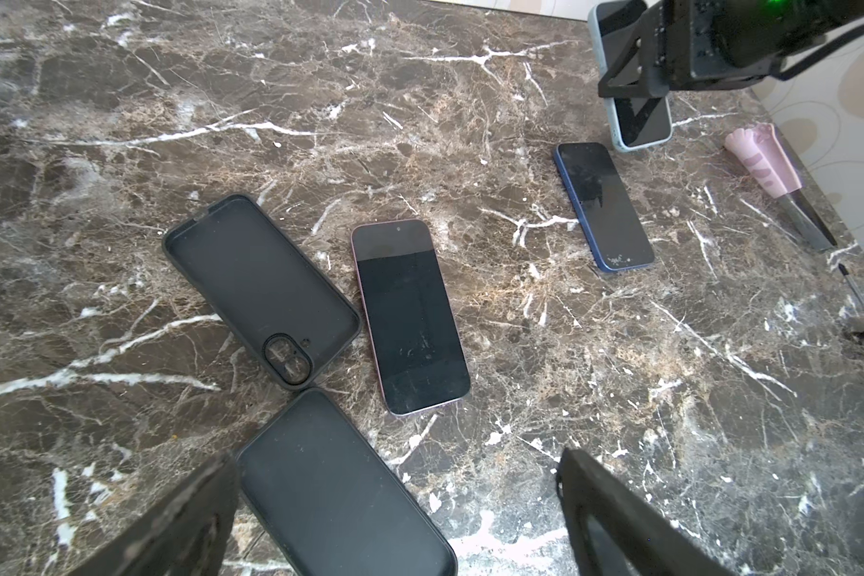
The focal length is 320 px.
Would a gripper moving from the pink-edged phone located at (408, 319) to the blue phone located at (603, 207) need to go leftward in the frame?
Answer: no
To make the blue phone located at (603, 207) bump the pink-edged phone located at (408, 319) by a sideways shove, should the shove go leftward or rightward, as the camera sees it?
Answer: leftward
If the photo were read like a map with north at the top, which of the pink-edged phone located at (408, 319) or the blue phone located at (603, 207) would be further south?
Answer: the pink-edged phone
